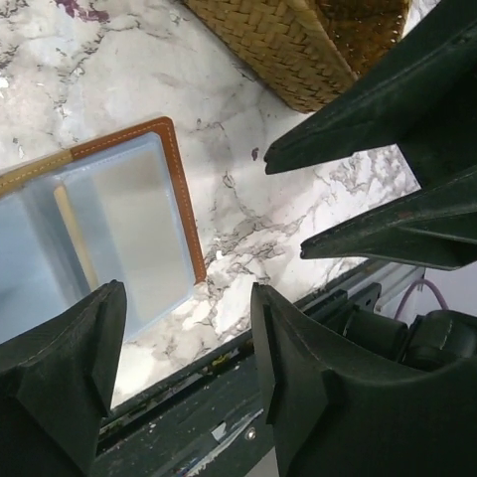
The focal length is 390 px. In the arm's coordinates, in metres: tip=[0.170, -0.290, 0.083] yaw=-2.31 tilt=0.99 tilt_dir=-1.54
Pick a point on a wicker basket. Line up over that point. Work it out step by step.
Wicker basket: at (308, 47)
Where the gripper would land: (104, 263)
Error right in the picture ≈ 0.108 m
Error up in the picture ≈ 0.106 m
Picture right, in the arm's axes = (cos(yaw), sin(yaw)) = (cos(-2.31), sin(-2.31)) = (-0.674, -0.739)
Picture up, in the arm's axes = (-sin(yaw), cos(yaw)) = (0.739, -0.674)
Move = error right * picture right + error up * picture up = 0.108 * (-0.674, -0.739) + 0.106 * (0.739, -0.674) = (0.006, -0.151) m
New position = tip + move = (0.170, -0.290) + (0.006, -0.151) = (0.176, -0.441) m
Length of the move = sqrt(0.006^2 + (-0.151)^2) = 0.151 m
Lined up already (within 0.02 m)? 0.151 >= 0.02, so no
